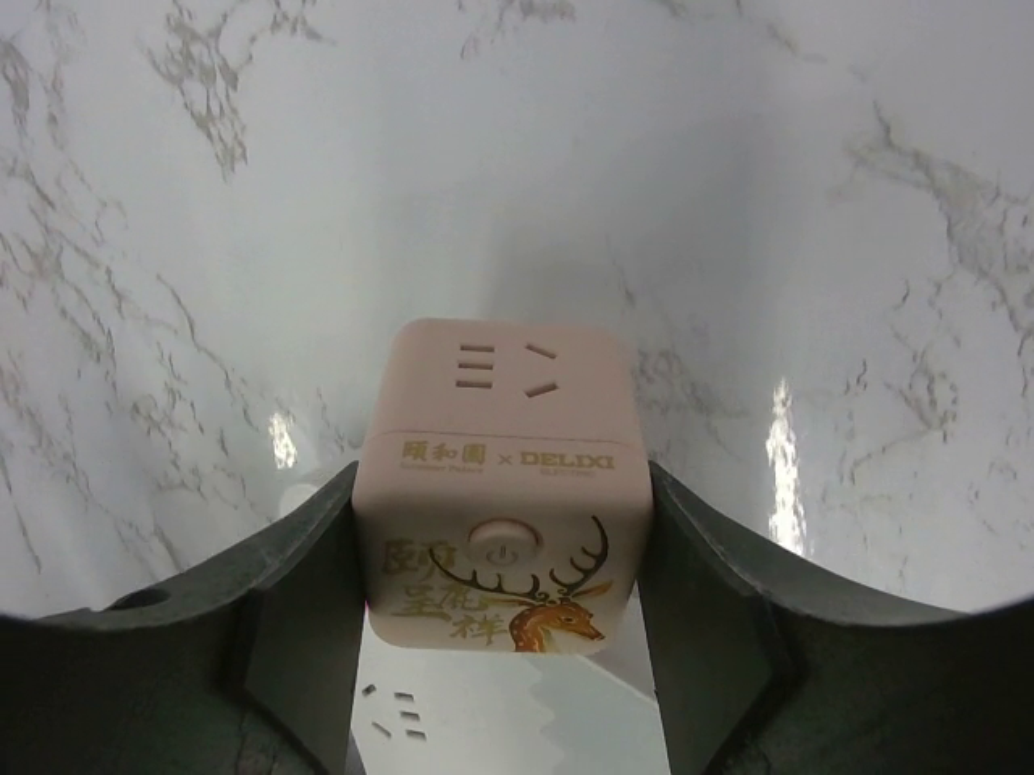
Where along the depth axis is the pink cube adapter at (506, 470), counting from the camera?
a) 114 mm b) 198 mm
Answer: a
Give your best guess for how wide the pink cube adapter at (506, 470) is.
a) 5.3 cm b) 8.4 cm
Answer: a
